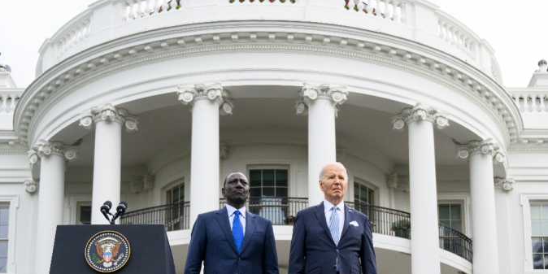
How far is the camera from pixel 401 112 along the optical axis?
22.3 m

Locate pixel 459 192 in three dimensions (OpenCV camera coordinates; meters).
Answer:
(5.25, 1.56, 27.44)

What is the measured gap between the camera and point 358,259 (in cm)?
911

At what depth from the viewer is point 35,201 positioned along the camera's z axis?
26.6 metres

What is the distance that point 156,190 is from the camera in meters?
26.4

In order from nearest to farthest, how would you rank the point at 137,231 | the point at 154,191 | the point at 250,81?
the point at 137,231 < the point at 250,81 < the point at 154,191

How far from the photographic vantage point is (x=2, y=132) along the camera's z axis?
26567 mm

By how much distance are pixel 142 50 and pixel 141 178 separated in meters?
6.65

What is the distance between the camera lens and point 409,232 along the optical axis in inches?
922

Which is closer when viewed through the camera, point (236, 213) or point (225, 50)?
point (236, 213)

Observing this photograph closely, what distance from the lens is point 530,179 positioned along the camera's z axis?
2650 cm

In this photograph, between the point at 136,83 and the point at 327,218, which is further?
the point at 136,83

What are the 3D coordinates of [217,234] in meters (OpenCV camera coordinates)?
(-0.54, 0.94, 9.30)

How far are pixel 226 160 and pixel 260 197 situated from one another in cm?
240

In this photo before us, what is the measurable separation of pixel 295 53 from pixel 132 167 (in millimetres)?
8133

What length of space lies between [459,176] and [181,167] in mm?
8001

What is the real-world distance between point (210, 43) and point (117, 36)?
234 centimetres

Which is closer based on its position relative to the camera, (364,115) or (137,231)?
(137,231)

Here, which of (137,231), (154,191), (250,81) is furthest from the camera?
(154,191)

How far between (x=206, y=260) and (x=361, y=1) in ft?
45.9

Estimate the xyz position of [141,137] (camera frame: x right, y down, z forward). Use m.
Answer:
(-3.46, 0.02, 25.34)

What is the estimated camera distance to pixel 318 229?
913cm

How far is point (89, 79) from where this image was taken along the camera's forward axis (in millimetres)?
22327
